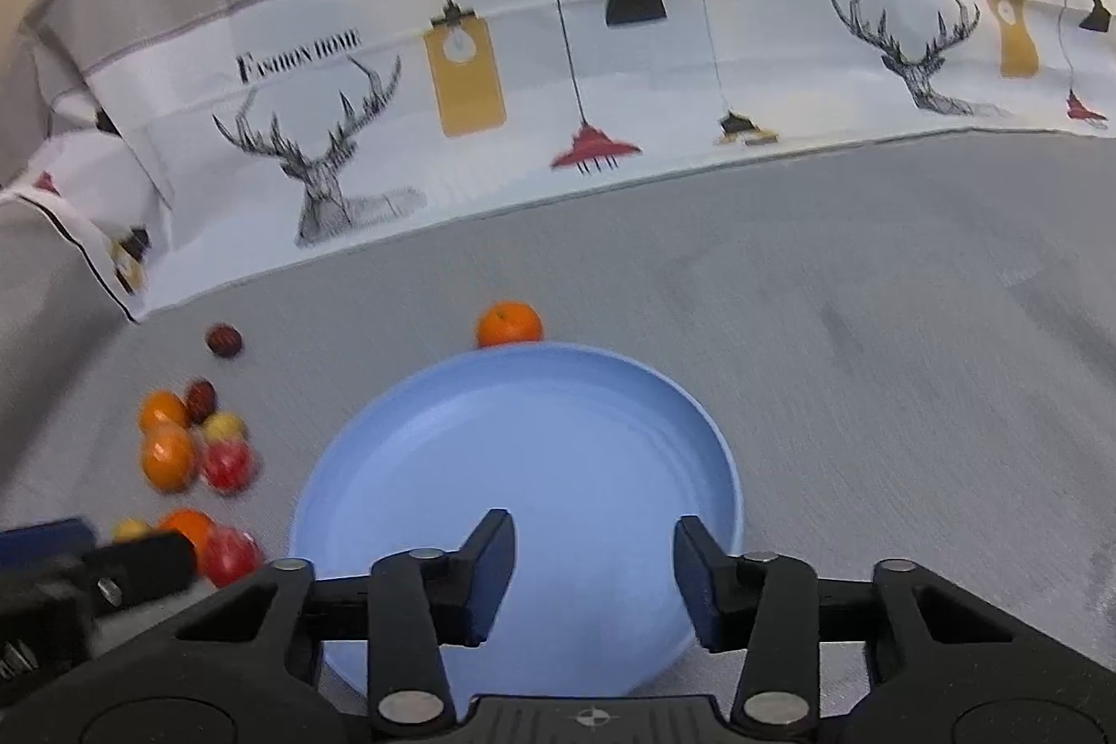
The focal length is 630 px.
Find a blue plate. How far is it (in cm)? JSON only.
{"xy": [580, 441], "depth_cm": 30.2}
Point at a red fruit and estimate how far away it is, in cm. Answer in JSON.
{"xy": [230, 460], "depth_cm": 30.3}
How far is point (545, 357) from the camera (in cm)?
32.6
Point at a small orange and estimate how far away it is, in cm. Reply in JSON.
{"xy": [511, 322], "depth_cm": 34.8}
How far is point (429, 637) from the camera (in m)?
0.072
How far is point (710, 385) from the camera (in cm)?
32.2
